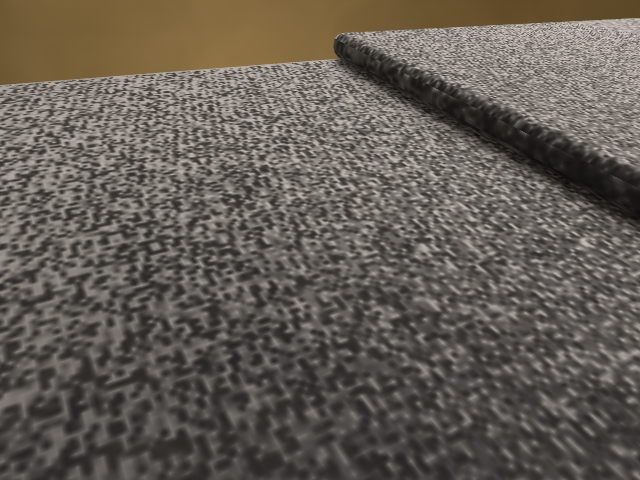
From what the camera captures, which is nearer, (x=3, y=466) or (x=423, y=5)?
(x=3, y=466)

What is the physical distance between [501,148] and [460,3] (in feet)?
8.073

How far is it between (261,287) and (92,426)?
3.25 inches

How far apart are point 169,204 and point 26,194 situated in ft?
0.235

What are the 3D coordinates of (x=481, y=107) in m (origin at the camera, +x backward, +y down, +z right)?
(-0.363, -0.095, 0.115)

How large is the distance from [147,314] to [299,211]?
100 mm

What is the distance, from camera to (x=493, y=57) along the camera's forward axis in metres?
0.467

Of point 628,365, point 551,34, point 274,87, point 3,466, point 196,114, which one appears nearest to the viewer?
point 3,466

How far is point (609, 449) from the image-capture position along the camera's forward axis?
162 millimetres

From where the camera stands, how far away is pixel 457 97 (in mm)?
379

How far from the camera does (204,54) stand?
1991 millimetres

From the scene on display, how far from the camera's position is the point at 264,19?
203.7 cm

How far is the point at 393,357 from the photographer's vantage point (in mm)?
187

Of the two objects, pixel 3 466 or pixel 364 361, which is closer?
pixel 3 466

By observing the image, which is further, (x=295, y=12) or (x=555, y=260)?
(x=295, y=12)

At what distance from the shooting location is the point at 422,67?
1.376 ft

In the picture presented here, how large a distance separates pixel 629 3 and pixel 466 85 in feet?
11.677

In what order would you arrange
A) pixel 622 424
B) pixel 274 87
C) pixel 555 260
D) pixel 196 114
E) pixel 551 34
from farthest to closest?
pixel 551 34 > pixel 274 87 > pixel 196 114 > pixel 555 260 > pixel 622 424

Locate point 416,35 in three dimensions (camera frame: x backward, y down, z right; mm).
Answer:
(-515, -207, 98)

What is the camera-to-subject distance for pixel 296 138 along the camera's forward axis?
342mm

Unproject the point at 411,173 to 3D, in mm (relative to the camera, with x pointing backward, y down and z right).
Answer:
(-313, -41, 56)

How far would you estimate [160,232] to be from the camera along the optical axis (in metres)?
0.240

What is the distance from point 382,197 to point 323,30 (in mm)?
2103
